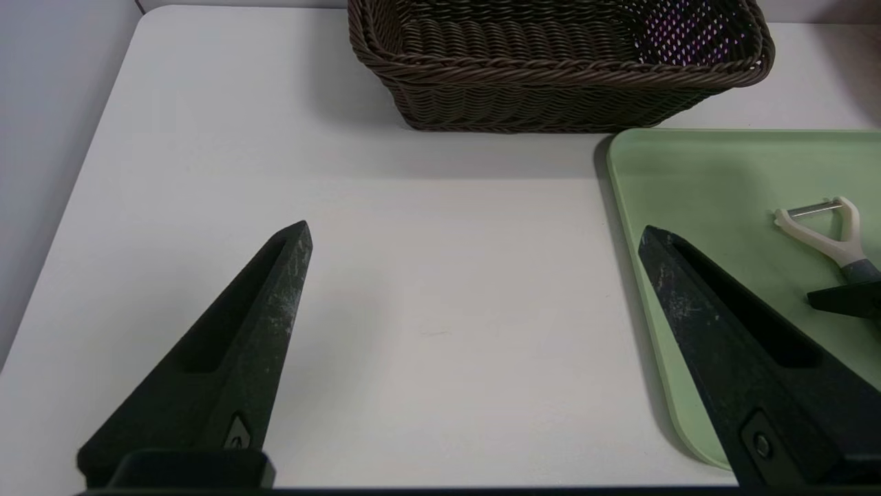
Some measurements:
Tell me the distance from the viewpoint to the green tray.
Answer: 371mm
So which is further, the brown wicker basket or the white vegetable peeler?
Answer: the white vegetable peeler
